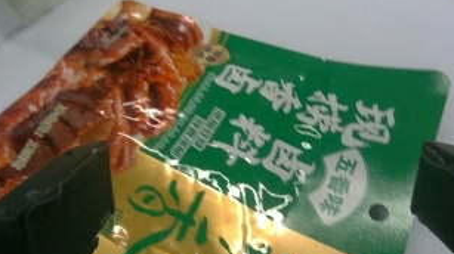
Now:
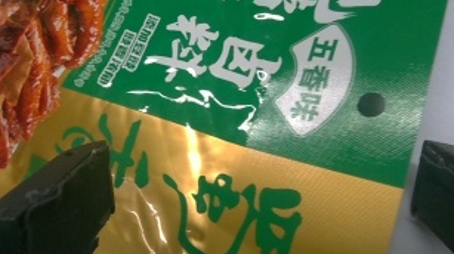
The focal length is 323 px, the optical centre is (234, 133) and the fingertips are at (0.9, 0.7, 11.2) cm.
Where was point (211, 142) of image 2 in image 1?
[258, 218]
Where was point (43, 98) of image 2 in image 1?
[121, 156]
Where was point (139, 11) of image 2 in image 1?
[209, 103]
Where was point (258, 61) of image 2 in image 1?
[297, 162]
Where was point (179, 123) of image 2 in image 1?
[235, 199]
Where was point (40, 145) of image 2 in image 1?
[116, 196]
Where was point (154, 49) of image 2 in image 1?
[219, 137]
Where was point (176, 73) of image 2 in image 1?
[236, 159]
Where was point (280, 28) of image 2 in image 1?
[315, 142]
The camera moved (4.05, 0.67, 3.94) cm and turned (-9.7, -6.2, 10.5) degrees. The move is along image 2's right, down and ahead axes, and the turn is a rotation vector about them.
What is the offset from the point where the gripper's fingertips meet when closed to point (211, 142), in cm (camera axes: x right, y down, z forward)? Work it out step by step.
Same point in image 1: (258, 218)
Lens distortion: small
With the camera's turn undone = (258, 218) rotated by (9.7, 6.2, -10.5) degrees = (302, 154)
Parallax in x = 302 - 211 = 91 px
Pixels from centre = 302 - 234 = 68 px
Depth = (focal length * move right - pixels from centre * move ahead) / parallax = (323 * 4.05 - 68 * 3.94) / 91 = (1308.15 - 267.92) / 91 = 1040.23 / 91 = 11.4 cm
Right of the camera = (x - centre x) * depth / focal length = (211 - 234) * 11.4 / 323 = -0.8 cm
Down from the camera = (y - centre y) * depth / focal length = (142 - 133) * 11.4 / 323 = 0.3 cm
From the fingertips = (right, down, depth) - fingertips = (-0.8, 0.3, 11.4) - (0.9, 0.7, 11.2) = (-1.7, -0.4, 0.2) cm
Is that point where the fingertips would close? yes
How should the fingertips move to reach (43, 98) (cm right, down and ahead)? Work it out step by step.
Same point in image 1: (121, 156)
Lens distortion: small
With the camera's turn undone = (121, 156) rotated by (9.7, 6.2, -10.5) degrees = (160, 118)
Parallax in x = 160 - 43 = 117 px
Pixels from centre = 160 - 234 = -74 px
Depth = (focal length * move right - pixels from centre * move ahead) / parallax = (323 * 4.05 - (-74) * 3.94) / 117 = (1308.15 - (-291.56)) / 117 = 1599.71 / 117 = 13.7 cm
Right of the camera = (x - centre x) * depth / focal length = (43 - 234) * 13.7 / 323 = -8.1 cm
Down from the camera = (y - centre y) * depth / focal length = (98 - 133) * 13.7 / 323 = -1.5 cm
From the fingertips = (right, down, depth) - fingertips = (-8.1, -1.5, 13.7) - (0.9, 0.7, 11.2) = (-9.0, -2.2, 2.5) cm
Is that point where the fingertips would close? no
